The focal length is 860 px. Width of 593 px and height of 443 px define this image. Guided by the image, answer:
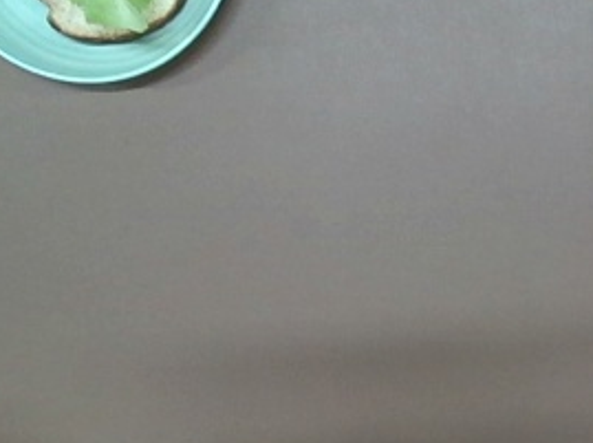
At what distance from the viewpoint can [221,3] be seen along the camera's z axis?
0.591 meters

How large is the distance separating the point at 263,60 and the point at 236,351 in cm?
20.1

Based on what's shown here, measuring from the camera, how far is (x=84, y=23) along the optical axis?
591mm

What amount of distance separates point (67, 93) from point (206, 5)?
0.376ft

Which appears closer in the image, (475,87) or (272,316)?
(475,87)

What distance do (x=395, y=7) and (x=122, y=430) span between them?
35.4 centimetres

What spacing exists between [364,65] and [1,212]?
0.889ft

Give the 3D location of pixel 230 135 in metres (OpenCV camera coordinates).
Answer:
(-0.042, -0.057, 0.601)

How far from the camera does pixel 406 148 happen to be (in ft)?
1.902

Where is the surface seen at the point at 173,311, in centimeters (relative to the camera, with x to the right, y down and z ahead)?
(-8.4, 6.4, 62.1)

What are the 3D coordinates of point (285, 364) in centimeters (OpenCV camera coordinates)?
(-0.7, 10.2, 61.0)

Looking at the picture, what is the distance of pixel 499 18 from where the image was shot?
562 mm

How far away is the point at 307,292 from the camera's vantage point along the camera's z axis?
1.973 feet

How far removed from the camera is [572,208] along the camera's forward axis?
563 mm

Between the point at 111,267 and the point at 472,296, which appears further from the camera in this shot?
the point at 111,267

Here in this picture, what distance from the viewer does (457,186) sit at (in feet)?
1.887

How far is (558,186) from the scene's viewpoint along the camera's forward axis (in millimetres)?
563

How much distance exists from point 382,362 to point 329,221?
0.105 meters

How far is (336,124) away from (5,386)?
0.304m

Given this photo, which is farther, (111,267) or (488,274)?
(111,267)

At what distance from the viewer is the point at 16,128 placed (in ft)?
2.059
